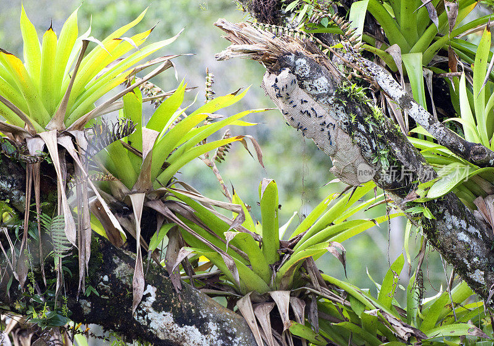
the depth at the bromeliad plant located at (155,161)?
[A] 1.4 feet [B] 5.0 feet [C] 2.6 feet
B

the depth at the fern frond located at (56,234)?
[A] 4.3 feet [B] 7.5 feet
A

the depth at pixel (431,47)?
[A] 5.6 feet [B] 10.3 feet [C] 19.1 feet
A

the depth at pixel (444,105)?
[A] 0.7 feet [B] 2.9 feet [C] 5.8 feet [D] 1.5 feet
C

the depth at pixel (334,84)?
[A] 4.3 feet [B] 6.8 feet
A

